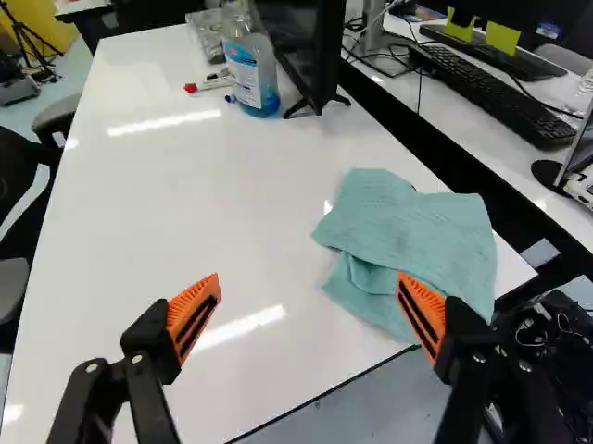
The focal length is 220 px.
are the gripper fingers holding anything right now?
no, nothing between them
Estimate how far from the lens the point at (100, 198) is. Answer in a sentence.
It's 34.2 centimetres away.
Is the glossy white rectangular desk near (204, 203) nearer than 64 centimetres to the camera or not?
Yes
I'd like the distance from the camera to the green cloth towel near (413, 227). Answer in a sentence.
I'd estimate 27.6 centimetres.
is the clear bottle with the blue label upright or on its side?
upright
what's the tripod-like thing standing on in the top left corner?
the floor
